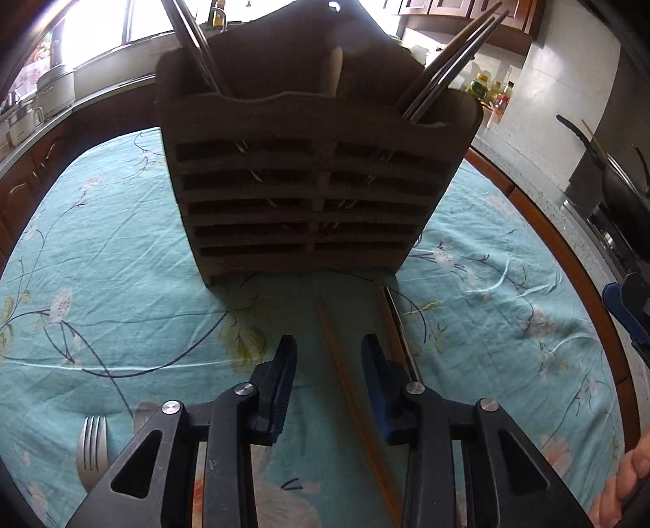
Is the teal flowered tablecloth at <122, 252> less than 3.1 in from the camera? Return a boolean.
false
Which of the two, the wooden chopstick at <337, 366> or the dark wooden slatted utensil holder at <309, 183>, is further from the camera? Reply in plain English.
My answer is the wooden chopstick.
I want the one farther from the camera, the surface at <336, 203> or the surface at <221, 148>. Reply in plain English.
Looks like the surface at <336, 203>.
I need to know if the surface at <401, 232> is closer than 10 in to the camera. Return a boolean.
true
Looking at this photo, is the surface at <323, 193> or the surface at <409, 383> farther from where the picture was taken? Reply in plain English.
I think the surface at <323, 193>.
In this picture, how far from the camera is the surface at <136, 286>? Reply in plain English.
5.4 in or so.
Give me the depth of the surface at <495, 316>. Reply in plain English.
It's 7.1 in away.
